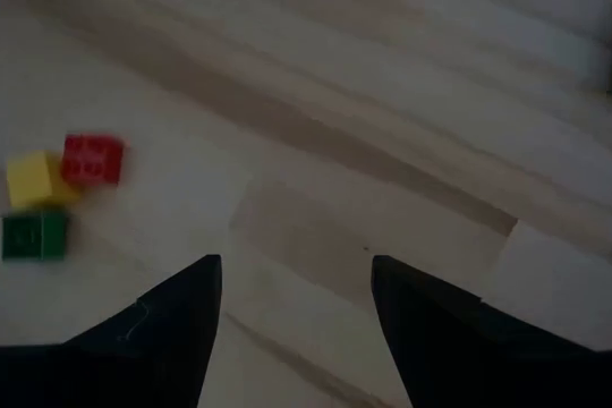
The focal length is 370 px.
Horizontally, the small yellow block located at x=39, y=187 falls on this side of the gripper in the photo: left
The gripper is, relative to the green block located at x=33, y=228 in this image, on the right.
